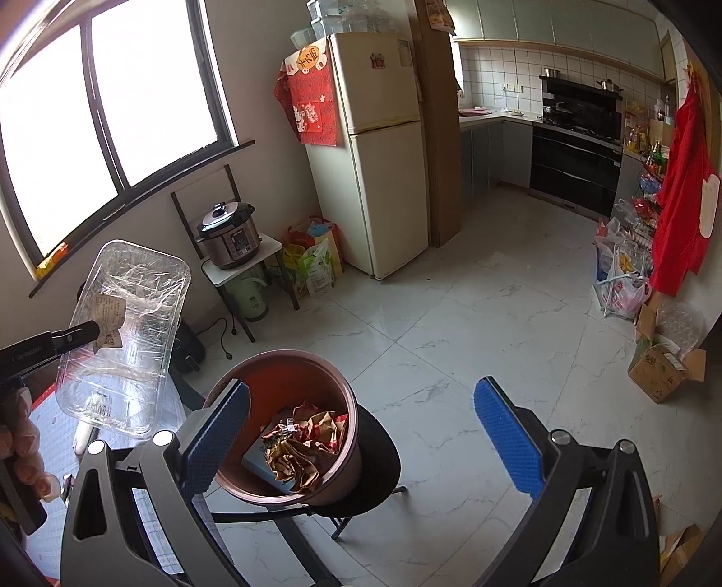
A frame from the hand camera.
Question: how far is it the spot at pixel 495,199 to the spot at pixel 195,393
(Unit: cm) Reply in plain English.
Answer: Straight-line distance, the spot at pixel 495,199 to the spot at pixel 195,393: 271.3 cm.

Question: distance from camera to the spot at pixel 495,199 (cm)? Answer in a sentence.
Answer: The picture puts the spot at pixel 495,199 at a depth of 230.7 cm.

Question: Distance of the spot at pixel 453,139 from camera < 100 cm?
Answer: no

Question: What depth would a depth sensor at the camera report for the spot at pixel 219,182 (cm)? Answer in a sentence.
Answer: From the viewpoint of this photo, the spot at pixel 219,182 is 130.4 cm away.

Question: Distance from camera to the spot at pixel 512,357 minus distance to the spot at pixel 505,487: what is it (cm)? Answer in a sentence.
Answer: The distance from the camera to the spot at pixel 512,357 minus the distance to the spot at pixel 505,487 comes out to 39.8 cm.

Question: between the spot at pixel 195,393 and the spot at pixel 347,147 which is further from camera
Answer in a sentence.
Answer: Of the pair the spot at pixel 195,393 and the spot at pixel 347,147, the one farther out is the spot at pixel 347,147.

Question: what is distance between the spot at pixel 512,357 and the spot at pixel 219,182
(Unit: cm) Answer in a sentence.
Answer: The vector from the spot at pixel 512,357 to the spot at pixel 219,182 has a length of 175.4 cm.

